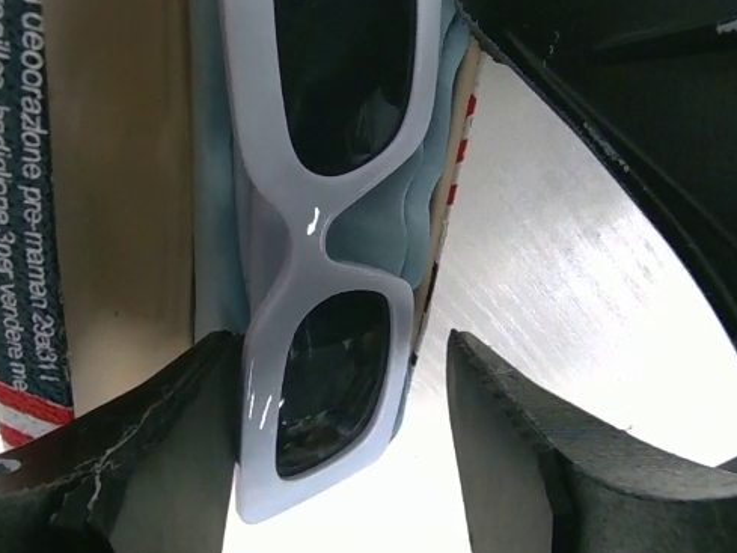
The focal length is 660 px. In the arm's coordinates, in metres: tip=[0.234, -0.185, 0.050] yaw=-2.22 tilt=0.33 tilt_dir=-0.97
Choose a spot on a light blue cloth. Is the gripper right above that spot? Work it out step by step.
Light blue cloth: at (380, 234)
Where the gripper would land: (345, 350)
Offset right in the picture ≈ 0.007 m
Offset up in the picture ≈ 0.028 m
Picture right, in the arm's axes = (cos(yaw), sin(yaw)) = (cos(-2.22), sin(-2.22)) = (-0.605, -0.797)
Picture up, in the arm's axes = (-sin(yaw), cos(yaw)) = (0.797, -0.605)
Move = offset right × picture right + offset up × picture up = 0.007 × (-0.605, -0.797) + 0.028 × (0.797, -0.605) = (0.018, -0.023) m
Goal = tip + move = (0.234, -0.185) + (0.018, -0.023) = (0.252, -0.208) m
Length of the move = √(0.018² + (-0.023)²) = 0.029 m
Lined up (within 0.02 m)? 0.029 ≥ 0.02, so no
